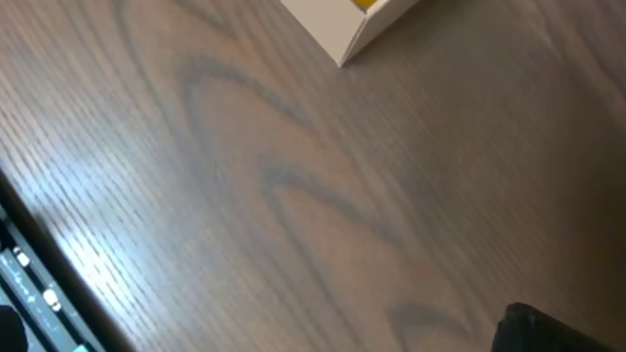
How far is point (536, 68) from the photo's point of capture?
384mm

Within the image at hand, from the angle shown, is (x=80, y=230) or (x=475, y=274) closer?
(x=80, y=230)

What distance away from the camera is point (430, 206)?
14.58 inches

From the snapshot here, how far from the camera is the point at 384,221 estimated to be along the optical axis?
366 millimetres

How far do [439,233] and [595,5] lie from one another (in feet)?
0.687

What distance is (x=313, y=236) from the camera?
36.0 cm

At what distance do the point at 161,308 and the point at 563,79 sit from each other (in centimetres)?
34.1

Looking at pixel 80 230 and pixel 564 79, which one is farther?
pixel 564 79

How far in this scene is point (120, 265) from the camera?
34.5 cm

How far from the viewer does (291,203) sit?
0.360 metres

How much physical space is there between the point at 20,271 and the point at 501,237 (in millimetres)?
342

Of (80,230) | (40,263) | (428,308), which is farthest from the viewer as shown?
(428,308)

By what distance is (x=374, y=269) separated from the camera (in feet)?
1.192

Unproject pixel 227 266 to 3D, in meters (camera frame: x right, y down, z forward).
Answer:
(-0.062, 0.066, 0.353)

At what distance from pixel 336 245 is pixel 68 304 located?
0.631 ft

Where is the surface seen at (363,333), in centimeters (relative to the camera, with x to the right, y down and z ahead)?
(3.5, 11.2, 36.0)

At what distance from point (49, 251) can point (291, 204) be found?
0.593 ft

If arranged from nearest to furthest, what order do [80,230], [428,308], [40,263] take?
1. [40,263]
2. [80,230]
3. [428,308]

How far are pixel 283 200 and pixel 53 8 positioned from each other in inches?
9.00

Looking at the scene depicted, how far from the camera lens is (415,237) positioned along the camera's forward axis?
1.206 ft

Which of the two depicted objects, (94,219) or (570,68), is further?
(570,68)

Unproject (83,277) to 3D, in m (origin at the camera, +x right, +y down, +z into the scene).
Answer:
(-0.167, 0.074, 0.342)

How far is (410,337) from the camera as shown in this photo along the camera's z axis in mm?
363
